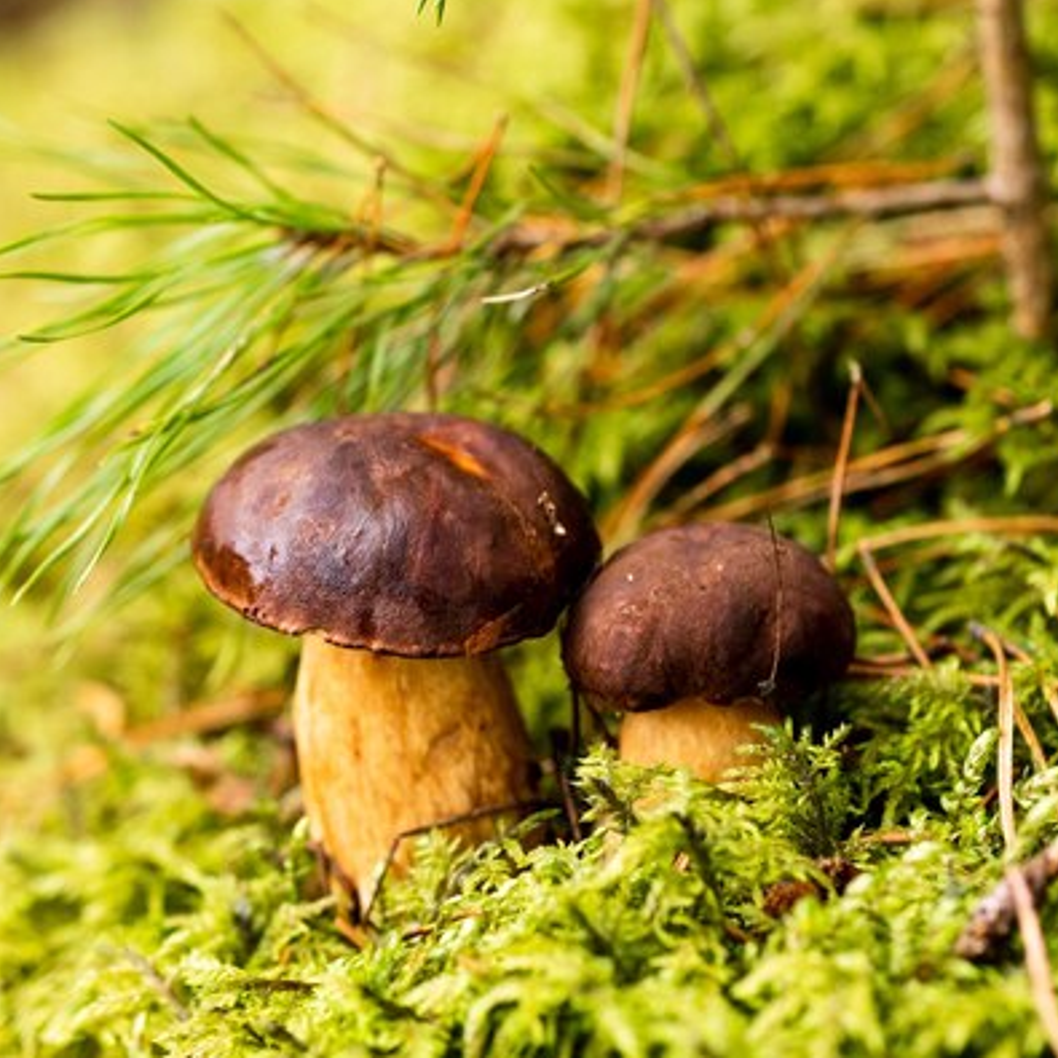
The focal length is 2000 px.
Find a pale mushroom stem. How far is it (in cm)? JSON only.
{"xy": [405, 751], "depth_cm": 28.7}
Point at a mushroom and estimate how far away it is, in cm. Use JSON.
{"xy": [400, 612], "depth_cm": 25.9}
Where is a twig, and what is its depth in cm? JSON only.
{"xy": [751, 212], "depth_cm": 31.8}
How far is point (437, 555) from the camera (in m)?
0.259
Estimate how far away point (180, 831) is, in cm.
32.6
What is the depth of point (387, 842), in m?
0.288
